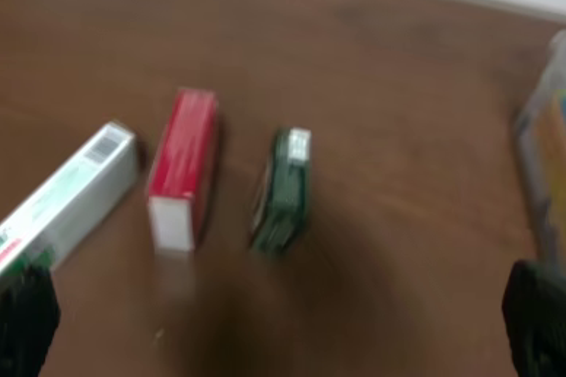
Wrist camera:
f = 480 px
Q1. State whether the white box @ (76, 197) appears left or right of the gripper.
A1. Left

Q2. the red box @ (183, 167) less than 40 cm from the end effector fingertips
A2. Yes

Q3. Give the along-axis distance from the fingertip plane to the white box @ (76, 197). (in centimeters)
A3. 17.4 cm

